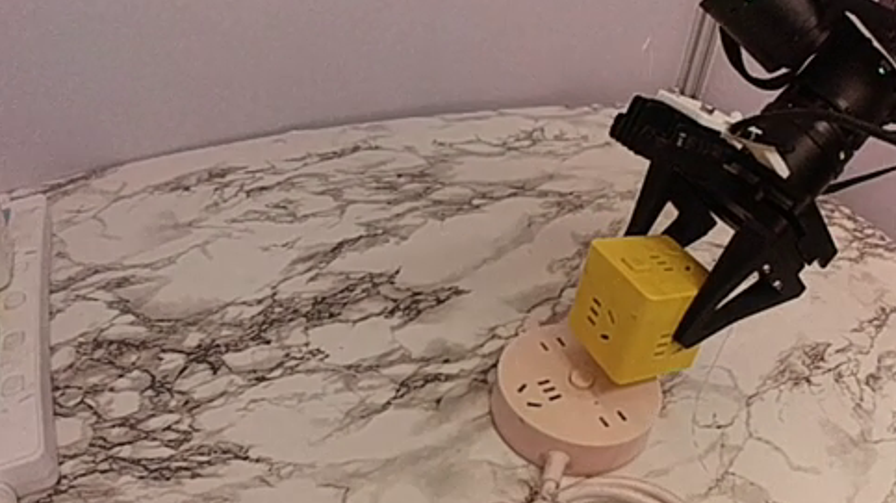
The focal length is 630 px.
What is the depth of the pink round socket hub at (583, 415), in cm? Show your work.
Physical span ≈ 9.8 cm
Edges: (499, 362), (641, 452)
Apparent span = √((641 - 499)² + (452 - 362)²) = 168 px
Depth = focal length × physical span / apparent span = 630 × 9.8 / 168 = 36.8 cm
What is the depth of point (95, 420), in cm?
30.5
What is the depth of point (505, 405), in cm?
34.8
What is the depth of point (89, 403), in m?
0.313
